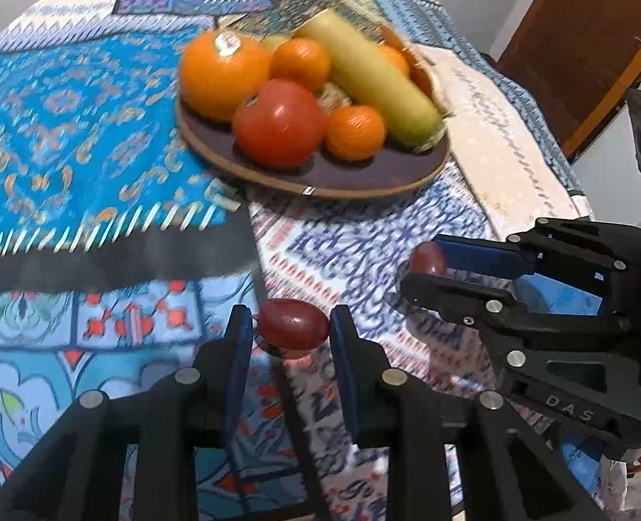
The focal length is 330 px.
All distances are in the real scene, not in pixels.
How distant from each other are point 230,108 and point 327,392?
160 millimetres

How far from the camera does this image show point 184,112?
6.79 inches

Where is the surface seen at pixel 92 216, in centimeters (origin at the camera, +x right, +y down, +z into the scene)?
(-12.3, -2.2, 14.4)

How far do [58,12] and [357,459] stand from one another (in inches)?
19.12

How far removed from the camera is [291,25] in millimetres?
282

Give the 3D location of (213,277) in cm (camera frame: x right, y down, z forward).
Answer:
(-5.1, 0.9, 15.0)

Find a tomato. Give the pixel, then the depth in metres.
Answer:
[280, 123], 0.144 metres

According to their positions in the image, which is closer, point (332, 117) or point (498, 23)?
point (332, 117)

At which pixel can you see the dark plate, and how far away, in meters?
(334, 177), 0.182 meters

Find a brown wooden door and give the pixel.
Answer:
(598, 8)

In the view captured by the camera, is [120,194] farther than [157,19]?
No

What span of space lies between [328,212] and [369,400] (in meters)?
0.12

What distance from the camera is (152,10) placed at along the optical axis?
248mm

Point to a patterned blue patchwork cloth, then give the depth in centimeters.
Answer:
(69, 146), 15.0 centimeters

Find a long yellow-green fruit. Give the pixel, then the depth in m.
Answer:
[371, 80], 0.172 m

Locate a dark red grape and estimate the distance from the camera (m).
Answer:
(293, 331), 0.117 m

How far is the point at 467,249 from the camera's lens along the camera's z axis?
0.15m

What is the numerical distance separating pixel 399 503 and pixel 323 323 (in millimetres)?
79

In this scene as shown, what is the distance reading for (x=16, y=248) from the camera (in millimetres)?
121

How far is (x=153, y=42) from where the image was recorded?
230mm

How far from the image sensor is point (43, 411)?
0.09 metres

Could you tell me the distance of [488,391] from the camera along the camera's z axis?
7.3 centimetres
